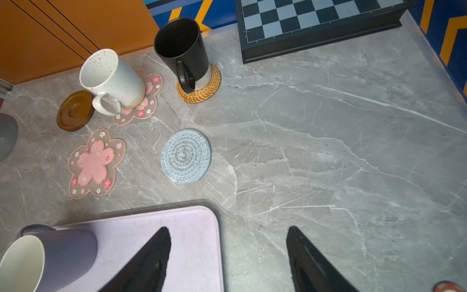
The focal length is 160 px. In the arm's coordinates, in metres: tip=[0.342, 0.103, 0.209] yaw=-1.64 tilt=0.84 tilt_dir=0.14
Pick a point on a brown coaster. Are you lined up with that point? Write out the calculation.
Brown coaster: pixel (202, 94)
Going straight down, the gripper lands at: (253, 214)
Offset right in the picture ~ -0.098 m
Offset up in the picture ~ 0.233 m
Picture right, in the arm's axes = (cos(yaw), sin(yaw)) = (cos(-1.64), sin(-1.64)) = (-0.069, -0.998)
Picture up, in the arm's axes = (-sin(yaw), cos(yaw)) = (0.998, -0.069)
Move = offset right * picture right + offset up * picture up = -0.098 * (-0.069, -0.998) + 0.233 * (0.998, -0.069) = (0.239, 0.082) m
New position = tip + move = (0.342, 0.103) + (0.239, 0.082) = (0.581, 0.185) m
Length of the move = sqrt(0.239**2 + 0.082**2) = 0.253 m
Lined up (within 0.02 m)? 0.253 >= 0.02, so no
